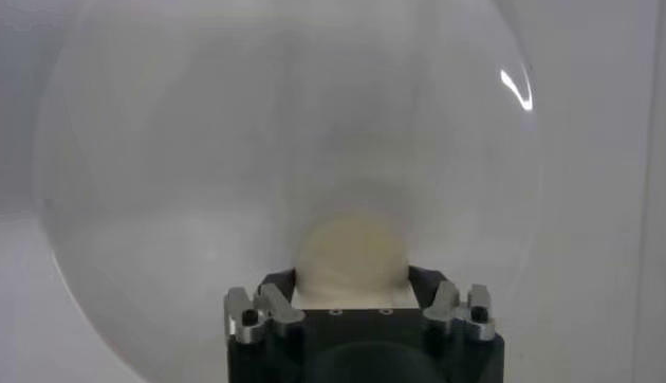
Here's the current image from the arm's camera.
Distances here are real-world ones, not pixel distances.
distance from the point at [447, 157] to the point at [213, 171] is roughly 16.2 cm
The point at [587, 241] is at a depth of 31.5 cm.
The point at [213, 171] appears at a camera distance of 20.5 cm.
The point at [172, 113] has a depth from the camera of 19.5 cm.
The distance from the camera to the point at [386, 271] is 22.6 cm.
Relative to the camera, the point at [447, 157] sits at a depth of 25.3 cm.
